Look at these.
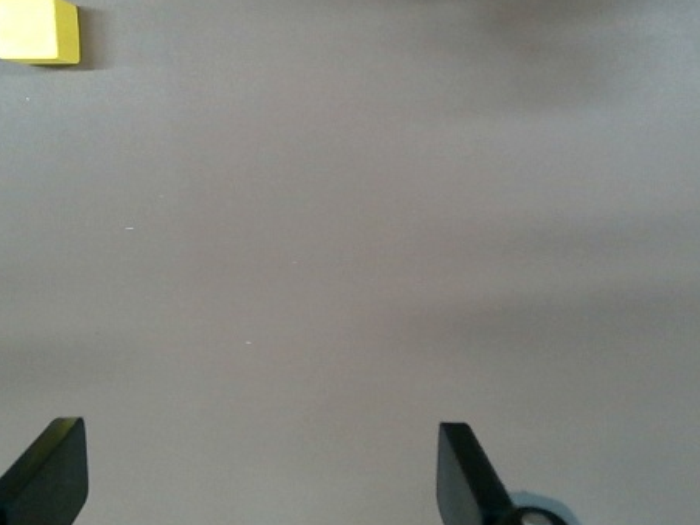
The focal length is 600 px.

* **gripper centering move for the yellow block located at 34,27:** Left 200 mm / up 174 mm.
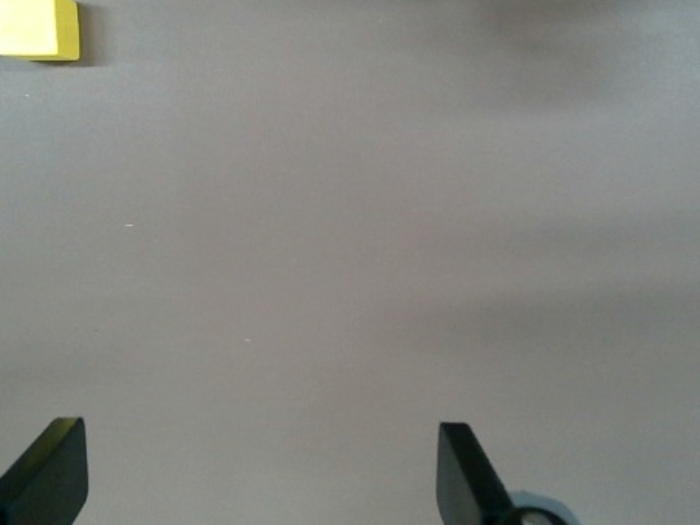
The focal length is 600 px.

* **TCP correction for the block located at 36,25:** Left 198 mm / up 175 mm.
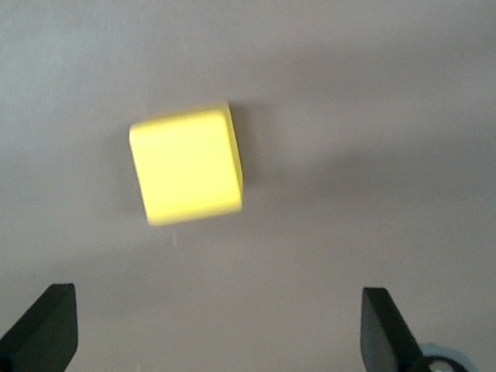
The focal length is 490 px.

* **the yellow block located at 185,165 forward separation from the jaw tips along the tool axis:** 83 mm.
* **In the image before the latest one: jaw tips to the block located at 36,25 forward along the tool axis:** 326 mm.
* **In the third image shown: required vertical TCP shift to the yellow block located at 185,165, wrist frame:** Up 29 mm.
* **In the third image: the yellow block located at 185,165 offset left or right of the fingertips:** Left 23 mm.
